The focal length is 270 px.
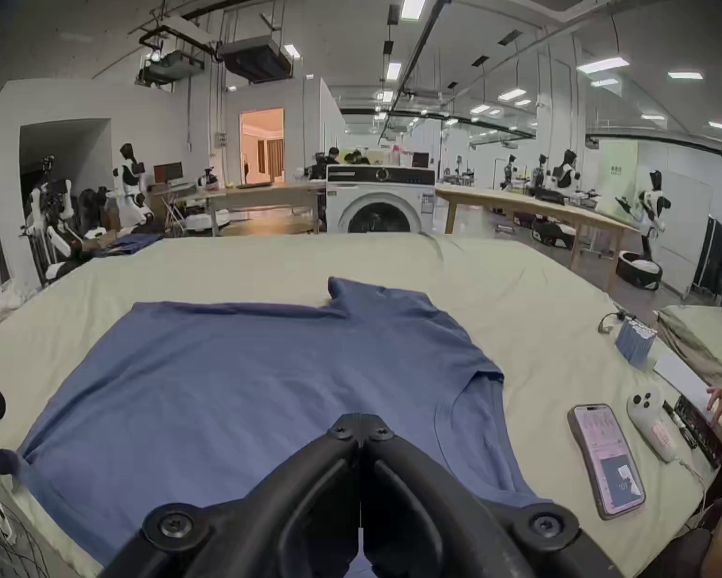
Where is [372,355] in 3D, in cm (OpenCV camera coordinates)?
(1.6, 9.4, 37.2)

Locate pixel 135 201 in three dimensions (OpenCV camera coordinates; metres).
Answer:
(-3.105, -1.253, 2.705)

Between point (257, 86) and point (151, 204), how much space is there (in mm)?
3742

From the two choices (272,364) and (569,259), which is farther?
(569,259)

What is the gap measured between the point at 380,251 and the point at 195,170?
6157mm

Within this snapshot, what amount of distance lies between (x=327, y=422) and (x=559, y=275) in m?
0.82

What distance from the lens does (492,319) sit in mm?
467

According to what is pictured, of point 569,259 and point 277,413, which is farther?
point 569,259

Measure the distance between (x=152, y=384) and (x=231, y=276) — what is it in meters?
0.38

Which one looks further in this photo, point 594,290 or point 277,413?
point 594,290

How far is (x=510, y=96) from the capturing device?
5.31 metres

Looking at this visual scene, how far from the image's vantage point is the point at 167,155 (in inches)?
166.75

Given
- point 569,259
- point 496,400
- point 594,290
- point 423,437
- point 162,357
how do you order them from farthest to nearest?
point 569,259 → point 594,290 → point 162,357 → point 496,400 → point 423,437

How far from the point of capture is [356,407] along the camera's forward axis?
28.7 centimetres

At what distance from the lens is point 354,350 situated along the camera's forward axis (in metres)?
0.38

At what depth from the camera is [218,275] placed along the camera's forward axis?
0.63m

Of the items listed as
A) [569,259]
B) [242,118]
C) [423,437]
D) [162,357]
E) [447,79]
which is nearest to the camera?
[423,437]

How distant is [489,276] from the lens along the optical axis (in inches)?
25.91

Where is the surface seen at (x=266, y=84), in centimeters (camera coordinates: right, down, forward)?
(-220.6, -484.6, 484.9)

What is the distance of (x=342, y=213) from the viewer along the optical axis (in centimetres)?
141.6

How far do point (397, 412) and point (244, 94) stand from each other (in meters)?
7.25

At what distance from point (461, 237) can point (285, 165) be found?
5.86 metres

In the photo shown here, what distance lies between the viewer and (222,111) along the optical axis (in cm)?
489.5
